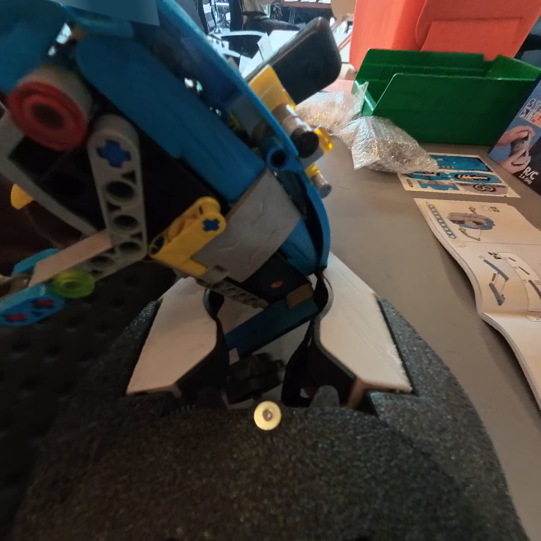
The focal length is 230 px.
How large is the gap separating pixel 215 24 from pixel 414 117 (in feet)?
14.62

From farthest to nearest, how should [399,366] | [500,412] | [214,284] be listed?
[500,412] > [214,284] > [399,366]

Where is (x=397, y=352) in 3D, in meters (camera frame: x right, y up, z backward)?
(0.039, -0.025, -0.070)

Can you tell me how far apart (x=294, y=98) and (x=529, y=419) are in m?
0.33

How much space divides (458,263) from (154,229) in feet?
1.01

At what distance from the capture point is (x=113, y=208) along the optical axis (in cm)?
5.5

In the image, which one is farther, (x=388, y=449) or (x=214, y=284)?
(x=214, y=284)

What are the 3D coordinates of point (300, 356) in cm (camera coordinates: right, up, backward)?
(1.8, -5.1, -13.3)

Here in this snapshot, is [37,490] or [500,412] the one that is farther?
[500,412]

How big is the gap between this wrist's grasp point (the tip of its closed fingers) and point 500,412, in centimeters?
20.6

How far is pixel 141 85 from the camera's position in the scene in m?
0.05

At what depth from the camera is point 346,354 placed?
6.9 cm

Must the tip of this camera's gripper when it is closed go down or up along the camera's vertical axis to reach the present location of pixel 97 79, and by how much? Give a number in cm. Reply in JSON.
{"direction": "up", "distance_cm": 2.2}

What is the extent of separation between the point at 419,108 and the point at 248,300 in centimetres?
48.9

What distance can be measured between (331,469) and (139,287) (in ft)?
0.66

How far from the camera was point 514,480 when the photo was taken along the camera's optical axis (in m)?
0.14

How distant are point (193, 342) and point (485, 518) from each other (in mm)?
74

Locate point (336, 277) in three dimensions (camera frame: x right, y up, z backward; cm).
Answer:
(3.0, -0.3, -10.3)

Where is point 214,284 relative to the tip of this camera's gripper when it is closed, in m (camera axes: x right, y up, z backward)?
(-0.022, -0.021, 0.060)

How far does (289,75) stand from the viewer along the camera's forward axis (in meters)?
0.21

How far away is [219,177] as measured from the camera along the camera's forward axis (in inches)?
2.47

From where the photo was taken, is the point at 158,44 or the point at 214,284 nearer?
the point at 158,44

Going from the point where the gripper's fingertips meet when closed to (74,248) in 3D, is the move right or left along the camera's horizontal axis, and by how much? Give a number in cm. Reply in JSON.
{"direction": "left", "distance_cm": 5.3}

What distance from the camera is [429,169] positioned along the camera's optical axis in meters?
0.34

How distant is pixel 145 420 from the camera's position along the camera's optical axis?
2.13 inches

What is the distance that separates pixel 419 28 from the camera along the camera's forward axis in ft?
1.52

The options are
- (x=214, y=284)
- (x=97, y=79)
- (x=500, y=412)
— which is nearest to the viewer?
(x=97, y=79)
